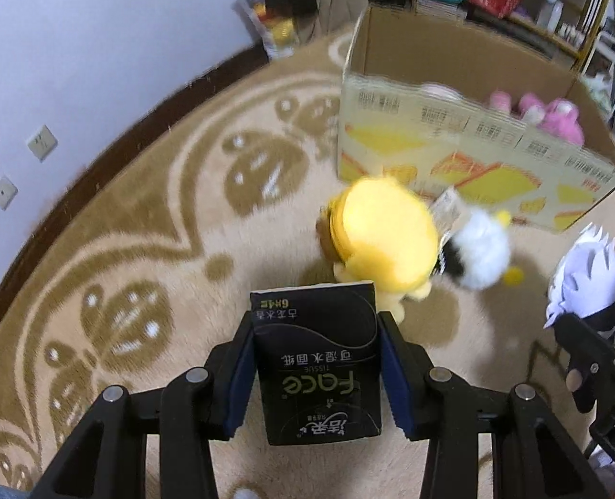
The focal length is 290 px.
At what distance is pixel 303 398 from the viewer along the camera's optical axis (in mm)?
100

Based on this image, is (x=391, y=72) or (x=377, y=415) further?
(x=391, y=72)

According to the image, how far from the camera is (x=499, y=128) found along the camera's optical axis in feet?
0.475

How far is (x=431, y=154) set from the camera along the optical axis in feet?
0.622

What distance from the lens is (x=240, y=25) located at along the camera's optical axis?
3.080ft

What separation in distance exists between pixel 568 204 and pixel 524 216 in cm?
4.8

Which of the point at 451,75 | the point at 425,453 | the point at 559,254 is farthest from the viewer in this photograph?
the point at 451,75

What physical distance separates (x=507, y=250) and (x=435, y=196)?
0.273 feet

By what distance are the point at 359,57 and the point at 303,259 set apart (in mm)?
181

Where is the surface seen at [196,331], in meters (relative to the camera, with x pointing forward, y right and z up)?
(0.194, -0.079, -0.059)

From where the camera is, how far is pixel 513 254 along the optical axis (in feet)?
0.703

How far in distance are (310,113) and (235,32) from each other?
3.378 ft

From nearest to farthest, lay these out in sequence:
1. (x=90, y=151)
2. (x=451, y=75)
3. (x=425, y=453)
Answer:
1. (x=425, y=453)
2. (x=451, y=75)
3. (x=90, y=151)

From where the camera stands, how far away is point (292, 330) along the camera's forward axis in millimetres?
104

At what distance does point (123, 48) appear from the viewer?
2.126 ft

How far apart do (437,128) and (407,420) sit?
0.553 ft

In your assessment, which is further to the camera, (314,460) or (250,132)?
(250,132)

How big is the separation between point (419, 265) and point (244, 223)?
145 millimetres

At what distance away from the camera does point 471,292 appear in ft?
0.664

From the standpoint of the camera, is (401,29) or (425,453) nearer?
(425,453)

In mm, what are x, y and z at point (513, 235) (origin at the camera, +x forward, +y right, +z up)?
(222, 188, 12)

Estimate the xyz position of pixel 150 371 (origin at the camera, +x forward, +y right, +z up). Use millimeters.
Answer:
(182, -116, -90)

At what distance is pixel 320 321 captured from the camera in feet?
0.342
